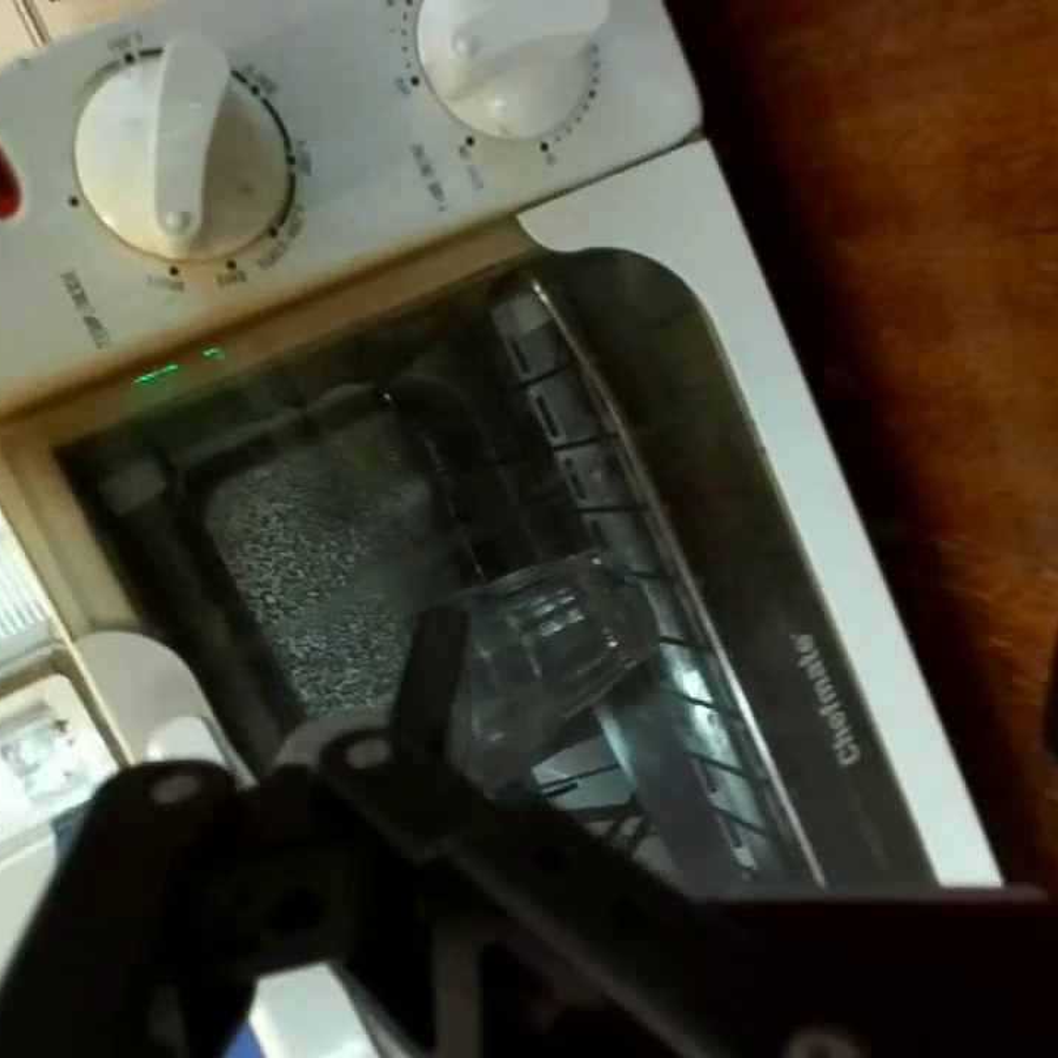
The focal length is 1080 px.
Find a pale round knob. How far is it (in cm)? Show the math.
Location: (180, 149)
Edge pixels: (103, 220), (255, 99)
Apparent span = sqrt((255 - 103)**2 + (220 - 99)**2) = 194 px
Actual span ~ 3.8 cm
Depth = focal length * actual span / apparent span = 1080 * 3.8 / 194 = 21.2 cm
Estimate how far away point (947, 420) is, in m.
0.263
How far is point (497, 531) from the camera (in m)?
0.472
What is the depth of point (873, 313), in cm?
26.9
